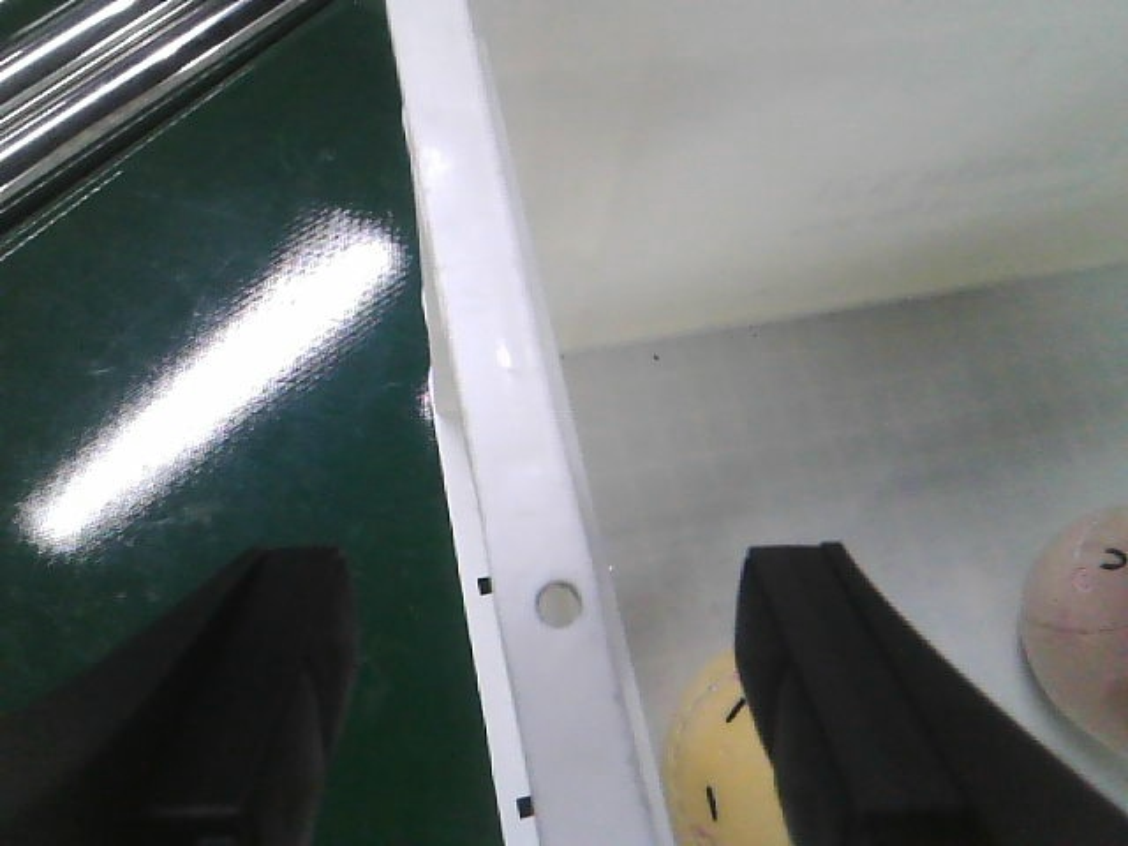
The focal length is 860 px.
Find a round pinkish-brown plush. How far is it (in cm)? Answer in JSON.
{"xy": [1076, 598], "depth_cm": 30.9}
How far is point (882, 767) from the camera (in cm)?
7.2
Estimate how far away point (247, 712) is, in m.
0.082
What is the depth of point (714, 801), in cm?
25.1
